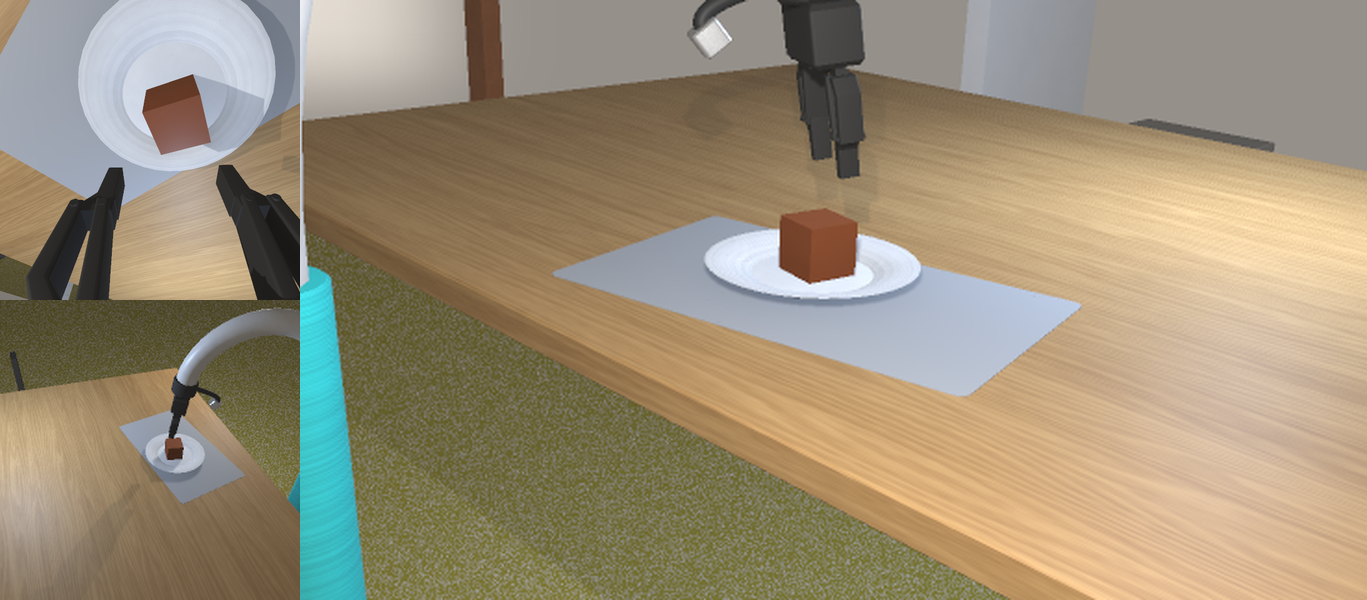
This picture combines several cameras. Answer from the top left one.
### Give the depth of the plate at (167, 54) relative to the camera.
Around 18.0 cm.

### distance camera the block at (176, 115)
Around 16.5 cm.

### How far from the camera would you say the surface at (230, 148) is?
Around 23.1 cm.

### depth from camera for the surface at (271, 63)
Around 16.9 cm.

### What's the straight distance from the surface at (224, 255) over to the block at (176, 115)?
Around 42.3 cm.

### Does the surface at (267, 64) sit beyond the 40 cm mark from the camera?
No.

